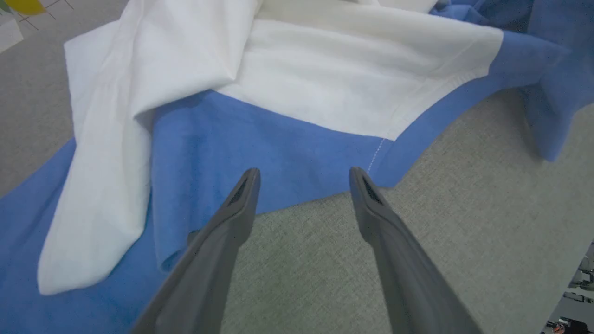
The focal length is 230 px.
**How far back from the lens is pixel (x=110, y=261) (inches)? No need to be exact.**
5 inches

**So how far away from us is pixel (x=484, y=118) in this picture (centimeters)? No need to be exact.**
18 centimeters

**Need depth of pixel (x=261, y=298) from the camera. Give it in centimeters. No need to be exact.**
13 centimeters

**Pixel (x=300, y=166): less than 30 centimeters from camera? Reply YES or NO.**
YES

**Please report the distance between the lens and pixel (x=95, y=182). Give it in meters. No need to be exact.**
0.14 meters

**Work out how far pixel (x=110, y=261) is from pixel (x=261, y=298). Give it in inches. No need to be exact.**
4 inches

